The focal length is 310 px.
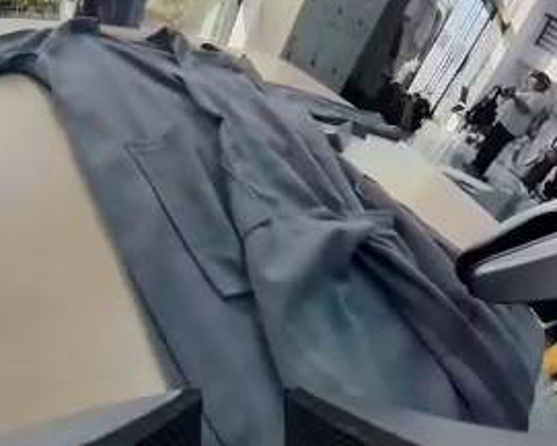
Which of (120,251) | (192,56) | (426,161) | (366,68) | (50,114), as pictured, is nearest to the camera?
(120,251)

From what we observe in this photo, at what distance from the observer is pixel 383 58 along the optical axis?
2912mm

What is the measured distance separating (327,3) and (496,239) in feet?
7.725

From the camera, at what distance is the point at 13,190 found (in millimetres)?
182

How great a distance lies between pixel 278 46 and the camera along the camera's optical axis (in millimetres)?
2054

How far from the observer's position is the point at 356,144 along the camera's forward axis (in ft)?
1.889

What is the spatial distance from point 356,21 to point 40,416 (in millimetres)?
2808

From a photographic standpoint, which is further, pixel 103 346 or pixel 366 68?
pixel 366 68

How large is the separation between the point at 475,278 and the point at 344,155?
1.162 ft

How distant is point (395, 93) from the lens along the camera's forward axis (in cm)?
323.7

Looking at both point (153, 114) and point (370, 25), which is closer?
point (153, 114)

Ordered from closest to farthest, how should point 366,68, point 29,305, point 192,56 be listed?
point 29,305, point 192,56, point 366,68

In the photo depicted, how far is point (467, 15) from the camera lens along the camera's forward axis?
4199 millimetres

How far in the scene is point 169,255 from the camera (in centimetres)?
18.7

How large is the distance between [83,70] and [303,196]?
12.59 inches

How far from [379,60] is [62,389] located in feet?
11.413

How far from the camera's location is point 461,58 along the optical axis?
493.2 centimetres

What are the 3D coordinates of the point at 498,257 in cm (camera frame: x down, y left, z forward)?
(2.1, -14.1, 18.0)

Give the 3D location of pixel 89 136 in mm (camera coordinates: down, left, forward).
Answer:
(-79, 166, 241)

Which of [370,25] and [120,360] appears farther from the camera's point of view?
[370,25]

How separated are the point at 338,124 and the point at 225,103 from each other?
300 mm

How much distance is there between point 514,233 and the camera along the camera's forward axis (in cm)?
18.7

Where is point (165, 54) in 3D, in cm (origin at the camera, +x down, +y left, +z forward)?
(-30.1, 19.2, 49.0)
